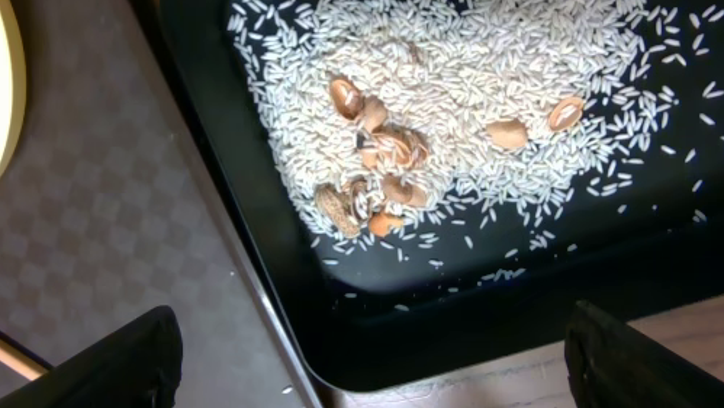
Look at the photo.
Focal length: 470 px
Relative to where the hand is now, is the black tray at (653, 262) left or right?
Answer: right
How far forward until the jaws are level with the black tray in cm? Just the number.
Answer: 10.4
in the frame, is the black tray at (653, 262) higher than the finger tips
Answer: yes
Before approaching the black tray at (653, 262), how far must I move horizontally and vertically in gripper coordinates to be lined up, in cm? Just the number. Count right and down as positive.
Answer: (13.0, 5.2)
